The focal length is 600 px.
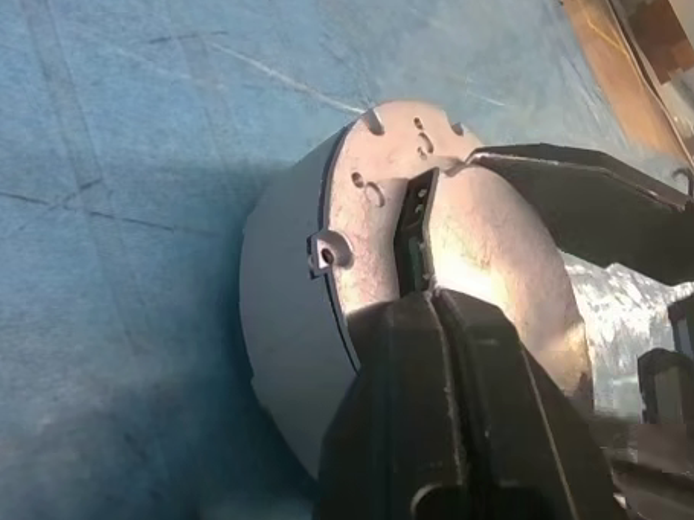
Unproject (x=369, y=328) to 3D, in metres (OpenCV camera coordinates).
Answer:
(0.004, 0.011, 0.098)

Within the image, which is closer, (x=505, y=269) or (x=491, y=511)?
(x=491, y=511)

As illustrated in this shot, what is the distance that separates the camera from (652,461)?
0.092 metres

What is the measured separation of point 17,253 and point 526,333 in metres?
0.094

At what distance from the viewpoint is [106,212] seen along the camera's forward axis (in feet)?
0.377

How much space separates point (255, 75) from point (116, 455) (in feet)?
0.365

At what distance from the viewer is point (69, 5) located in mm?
131

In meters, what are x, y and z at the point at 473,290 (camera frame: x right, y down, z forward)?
(0.024, 0.006, 0.115)

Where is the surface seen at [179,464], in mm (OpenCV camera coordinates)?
(-29, 36, 103)

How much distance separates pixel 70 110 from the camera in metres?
0.119

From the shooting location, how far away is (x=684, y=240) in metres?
0.143

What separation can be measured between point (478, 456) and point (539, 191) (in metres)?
0.095

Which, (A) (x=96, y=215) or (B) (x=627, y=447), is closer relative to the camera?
(B) (x=627, y=447)

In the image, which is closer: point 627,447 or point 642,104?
point 627,447

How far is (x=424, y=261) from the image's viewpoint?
0.353 ft

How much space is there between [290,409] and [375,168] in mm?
50

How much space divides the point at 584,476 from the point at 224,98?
5.05 inches

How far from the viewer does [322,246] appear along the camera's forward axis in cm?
10.0

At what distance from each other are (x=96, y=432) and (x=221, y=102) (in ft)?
0.292

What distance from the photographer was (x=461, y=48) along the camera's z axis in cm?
31.2

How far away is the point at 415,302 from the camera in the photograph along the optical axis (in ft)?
0.313

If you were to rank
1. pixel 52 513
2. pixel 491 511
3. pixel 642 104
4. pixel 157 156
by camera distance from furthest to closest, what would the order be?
pixel 642 104 > pixel 157 156 > pixel 52 513 > pixel 491 511

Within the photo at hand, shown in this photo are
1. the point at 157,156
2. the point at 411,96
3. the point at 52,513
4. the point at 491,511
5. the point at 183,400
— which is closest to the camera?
the point at 491,511
